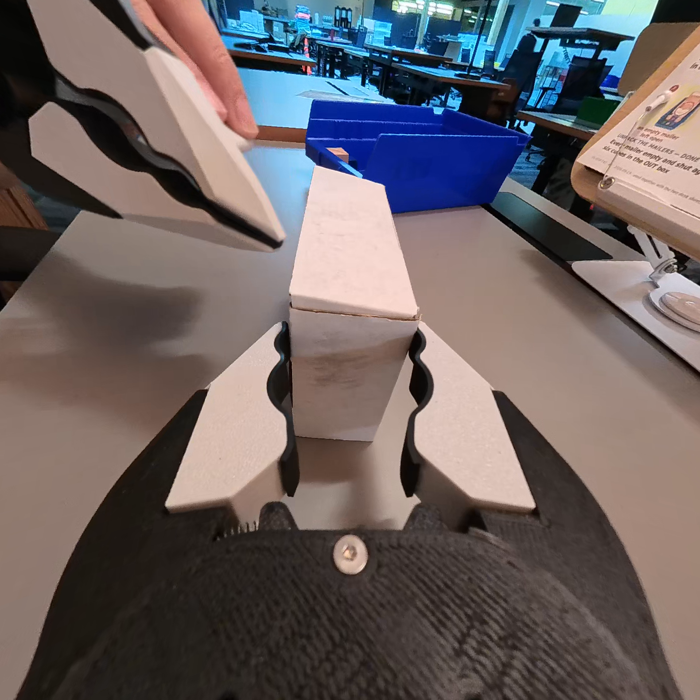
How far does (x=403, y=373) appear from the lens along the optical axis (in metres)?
0.234

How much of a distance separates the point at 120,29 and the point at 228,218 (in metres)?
0.057

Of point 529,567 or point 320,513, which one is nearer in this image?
point 529,567

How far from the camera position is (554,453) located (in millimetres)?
72

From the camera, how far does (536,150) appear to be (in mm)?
4226

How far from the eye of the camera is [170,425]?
3.07 inches

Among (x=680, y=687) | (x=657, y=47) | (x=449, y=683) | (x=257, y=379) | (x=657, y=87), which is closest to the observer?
(x=449, y=683)

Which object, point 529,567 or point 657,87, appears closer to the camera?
point 529,567

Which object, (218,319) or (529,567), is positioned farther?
(218,319)

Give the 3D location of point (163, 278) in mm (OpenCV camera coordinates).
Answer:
(-178, -68, 280)

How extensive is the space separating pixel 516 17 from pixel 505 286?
7331 mm

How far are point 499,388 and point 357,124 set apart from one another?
52.2cm

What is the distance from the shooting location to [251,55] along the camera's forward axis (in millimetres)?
2182

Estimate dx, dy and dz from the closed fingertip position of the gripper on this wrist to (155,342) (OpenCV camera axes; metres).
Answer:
(-0.149, 0.009, 0.072)

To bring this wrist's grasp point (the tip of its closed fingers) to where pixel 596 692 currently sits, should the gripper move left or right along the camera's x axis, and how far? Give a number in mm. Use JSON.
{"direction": "right", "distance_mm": 31}

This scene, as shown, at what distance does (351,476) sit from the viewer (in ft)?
0.569

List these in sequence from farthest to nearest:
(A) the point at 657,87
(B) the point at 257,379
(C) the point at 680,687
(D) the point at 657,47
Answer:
(D) the point at 657,47 → (A) the point at 657,87 → (C) the point at 680,687 → (B) the point at 257,379

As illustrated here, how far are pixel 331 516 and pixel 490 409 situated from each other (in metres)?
0.115

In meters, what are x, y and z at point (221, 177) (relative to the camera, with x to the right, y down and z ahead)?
(-0.045, -0.061, 0.104)

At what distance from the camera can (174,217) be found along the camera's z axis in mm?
112

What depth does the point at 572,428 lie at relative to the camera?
21.5 cm

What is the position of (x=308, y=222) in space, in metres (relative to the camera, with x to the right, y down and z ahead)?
(-0.021, -0.066, 0.152)

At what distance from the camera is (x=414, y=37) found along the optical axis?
15.748ft

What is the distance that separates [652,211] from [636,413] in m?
0.177

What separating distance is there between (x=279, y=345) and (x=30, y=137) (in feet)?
0.411

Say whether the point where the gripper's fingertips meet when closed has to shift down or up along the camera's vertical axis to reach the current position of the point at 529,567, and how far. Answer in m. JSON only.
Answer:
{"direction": "down", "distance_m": 0.050}

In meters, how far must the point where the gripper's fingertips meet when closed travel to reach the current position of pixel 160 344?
0.162
